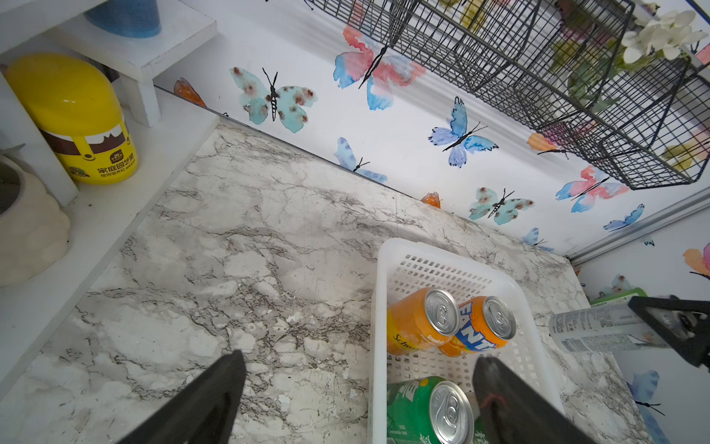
the bright green can @ column 430, row 415 left-right offset relative to the gripper	right 7 centimeters
fingertips → the orange can @ column 422, row 318	21 centimeters
finger alignment to the yellow jar @ column 65, row 93	left 28 centimeters / up 9 centimeters
the basket @ column 415, row 265 side-to-side offset relative to the gripper	right 9 centimeters
the bright green can @ column 430, row 415 above/below tool axis (wrist cam)	down 16 centimeters
forward gap from the jaw tips along the approach axis to the yellow jar @ column 65, row 93	20 centimeters
